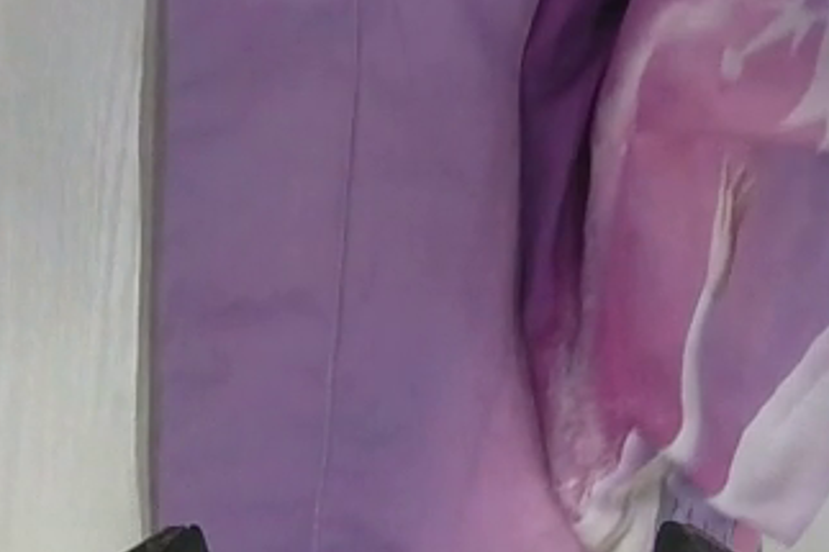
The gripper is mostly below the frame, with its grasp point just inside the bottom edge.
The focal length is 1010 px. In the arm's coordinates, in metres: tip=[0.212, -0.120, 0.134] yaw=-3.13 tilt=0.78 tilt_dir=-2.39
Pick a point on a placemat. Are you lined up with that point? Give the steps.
Placemat: at (358, 304)
Spot straight below the gripper: (137, 341)
Offset right in the picture ~ 0.062 m
Offset up in the picture ~ -0.001 m
Picture right, in the arm's axes = (cos(yaw), sin(yaw)) = (cos(-3.13), sin(-3.13)) = (-1.000, -0.012)
Picture up, in the arm's axes = (-sin(yaw), cos(yaw)) = (0.012, -1.000)
Move = offset right * picture right + offset up * picture up = 0.062 * (-1.000, -0.012) + (-0.001) * (0.012, -1.000) = (-0.062, 0.000) m
Target = tip + move = (0.212, -0.120) + (-0.062, 0.000) = (0.150, -0.120) m
Distance to move = sqrt((-0.062)**2 + 0.000**2) = 0.062 m
Lined up (within 0.02 m)? 0.062 >= 0.02, so no
